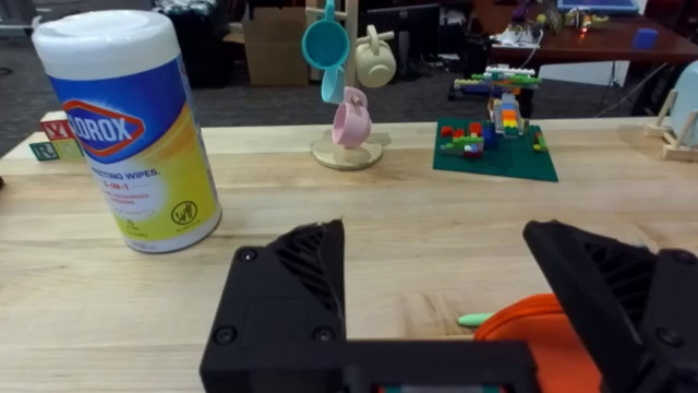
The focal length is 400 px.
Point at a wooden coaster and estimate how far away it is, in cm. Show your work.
Location: (338, 157)
Edge pixels: (310, 149), (378, 159)
Apparent span = sqrt((378 - 310)**2 + (159 - 149)**2) = 69 px
True span ~ 10.1 cm
Distance from the camera = focal length * true span / apparent span = 400 * 10.1 / 69 = 58.6 cm
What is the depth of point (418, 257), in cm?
41.0
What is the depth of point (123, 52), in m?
0.306
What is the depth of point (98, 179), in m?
0.372
